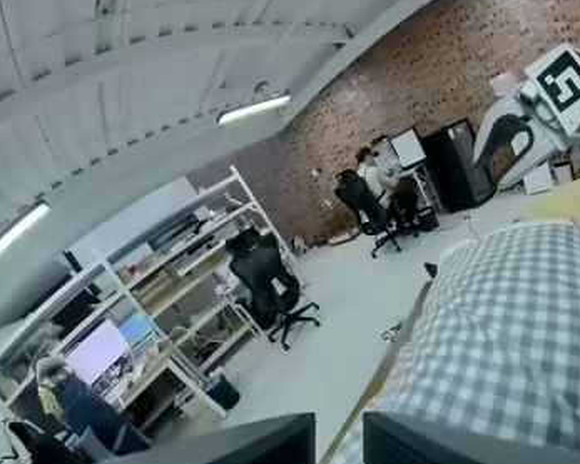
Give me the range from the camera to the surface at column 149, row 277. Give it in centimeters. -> 242.4 cm
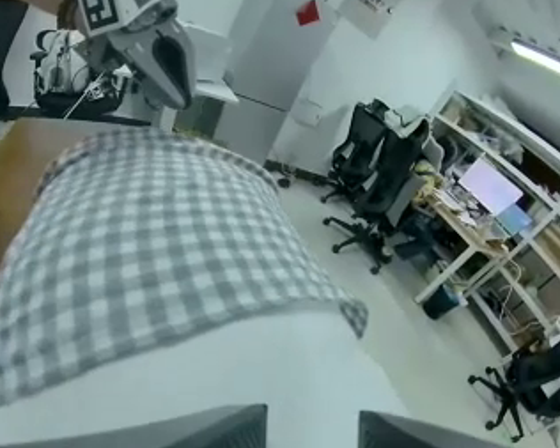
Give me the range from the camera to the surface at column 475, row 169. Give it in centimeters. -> 209.1 cm
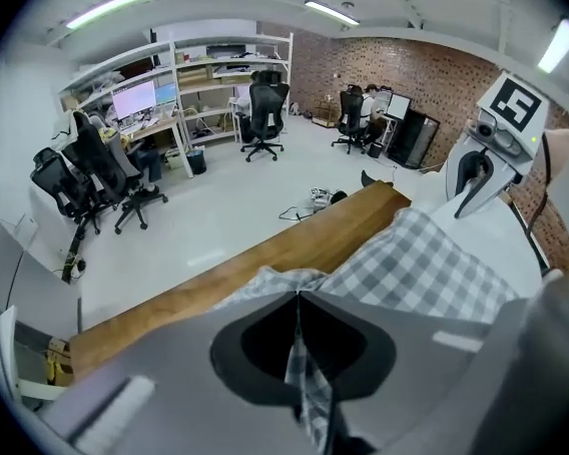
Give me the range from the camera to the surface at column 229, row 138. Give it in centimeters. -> 228.9 cm
